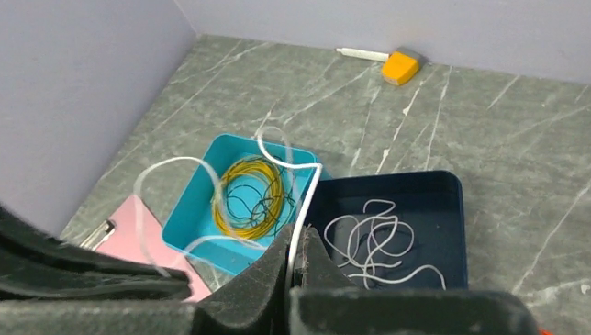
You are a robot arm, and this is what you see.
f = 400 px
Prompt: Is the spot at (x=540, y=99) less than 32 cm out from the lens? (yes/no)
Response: No.

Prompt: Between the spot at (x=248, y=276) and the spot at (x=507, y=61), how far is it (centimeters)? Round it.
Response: 55 cm.

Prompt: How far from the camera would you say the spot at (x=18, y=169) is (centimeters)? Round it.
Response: 67 cm.

